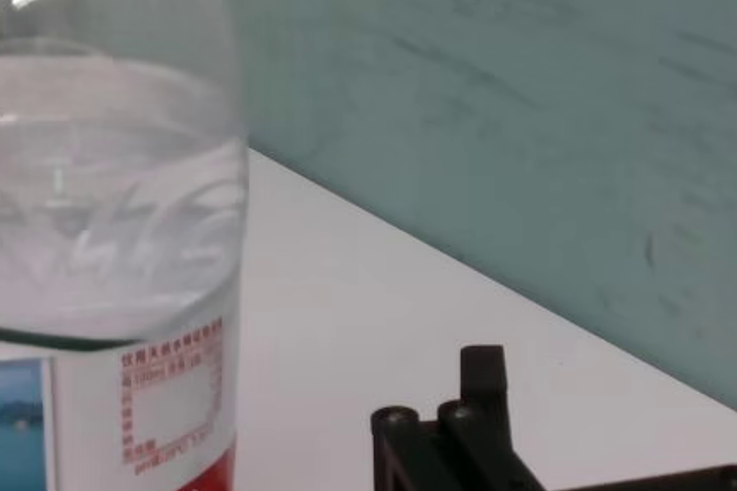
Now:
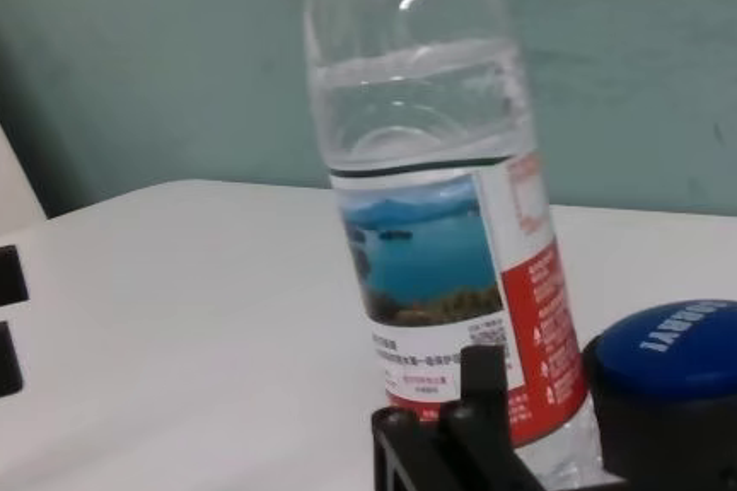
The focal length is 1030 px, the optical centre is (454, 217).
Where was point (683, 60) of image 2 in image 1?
[635, 146]
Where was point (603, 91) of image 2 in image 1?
[536, 144]
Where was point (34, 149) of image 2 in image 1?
out of view
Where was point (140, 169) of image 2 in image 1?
hidden
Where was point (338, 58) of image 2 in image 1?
out of view
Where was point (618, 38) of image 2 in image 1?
[570, 89]
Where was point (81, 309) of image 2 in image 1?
out of view
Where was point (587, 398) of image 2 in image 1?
out of view
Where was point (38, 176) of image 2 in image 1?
out of view
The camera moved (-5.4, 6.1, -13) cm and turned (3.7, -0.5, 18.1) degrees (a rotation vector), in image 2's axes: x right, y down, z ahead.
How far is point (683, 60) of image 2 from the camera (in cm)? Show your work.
Match in image 1: (635, 146)
Lens distortion: small
Without the rotation = (635, 146) rotated by (-3.7, 0.5, -18.1) degrees = (623, 158)
Disparity in y = 158 - 60 = 98 px
Pixels from centre = 158 - 217 = -59 px
Depth = (focal length * move down - pixels from centre * move ahead) / disparity = (1030 * 6.1 - (-59) * (-13)) / 98 = (6283 - 767) / 98 = 5516 / 98 = 56.3 cm
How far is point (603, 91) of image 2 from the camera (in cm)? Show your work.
Match in image 1: (536, 144)
Lens distortion: small
Without the rotation = (536, 144) rotated by (-3.7, 0.5, -18.1) degrees = (528, 186)
Disparity in y = 186 - 91 = 95 px
Pixels from centre = 186 - 217 = -31 px
Depth = (focal length * move down - pixels from centre * move ahead) / disparity = (1030 * 6.1 - (-31) * (-13)) / 95 = (6283 - 403) / 95 = 5880 / 95 = 61.9 cm
